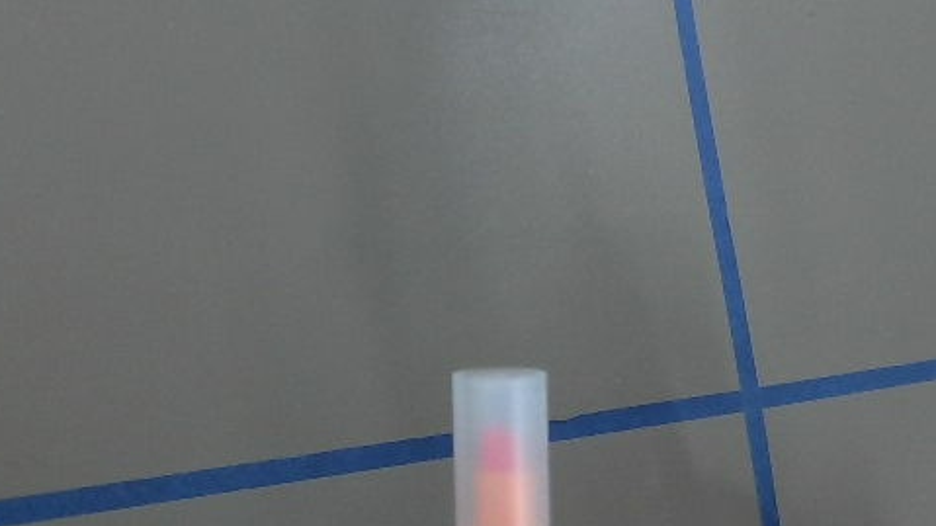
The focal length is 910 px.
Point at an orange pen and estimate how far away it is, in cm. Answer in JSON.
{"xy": [501, 405], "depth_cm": 18.4}
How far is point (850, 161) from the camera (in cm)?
46.1
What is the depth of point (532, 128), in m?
0.418
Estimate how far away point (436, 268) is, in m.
0.396
